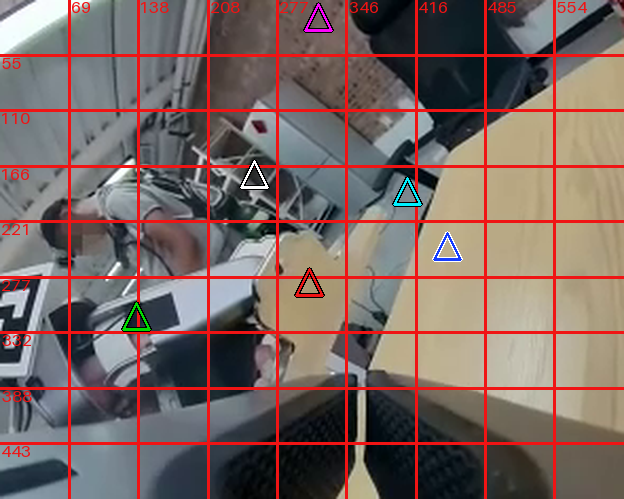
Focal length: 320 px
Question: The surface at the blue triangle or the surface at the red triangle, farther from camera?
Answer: the surface at the blue triangle

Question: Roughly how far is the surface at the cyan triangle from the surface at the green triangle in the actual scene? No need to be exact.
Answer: 2.7 m

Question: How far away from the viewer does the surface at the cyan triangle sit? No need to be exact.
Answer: 2.7 m

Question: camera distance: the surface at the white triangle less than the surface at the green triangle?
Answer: no

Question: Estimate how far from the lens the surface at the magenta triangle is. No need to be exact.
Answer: 2.4 m

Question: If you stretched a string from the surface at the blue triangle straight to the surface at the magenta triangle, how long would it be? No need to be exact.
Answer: 2.8 m

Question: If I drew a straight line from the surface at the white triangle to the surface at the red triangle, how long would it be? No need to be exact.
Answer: 4.3 m

